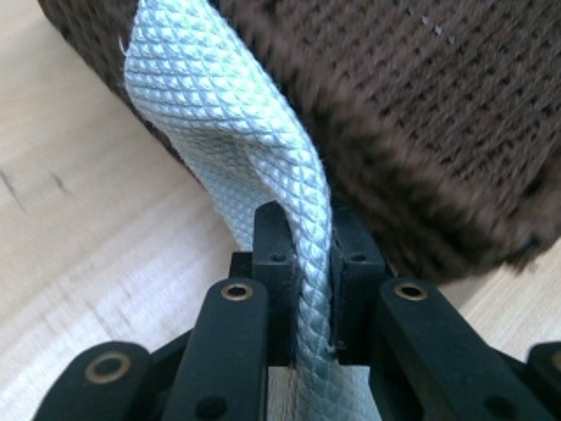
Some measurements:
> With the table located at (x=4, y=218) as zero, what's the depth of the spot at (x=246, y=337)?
-4.8 in
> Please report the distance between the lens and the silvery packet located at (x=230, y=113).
3.5 in
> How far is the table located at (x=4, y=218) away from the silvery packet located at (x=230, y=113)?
6.2 in
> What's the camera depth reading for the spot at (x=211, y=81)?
3.5 in
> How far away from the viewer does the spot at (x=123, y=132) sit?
8.1 in
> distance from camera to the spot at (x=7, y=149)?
7.6 in
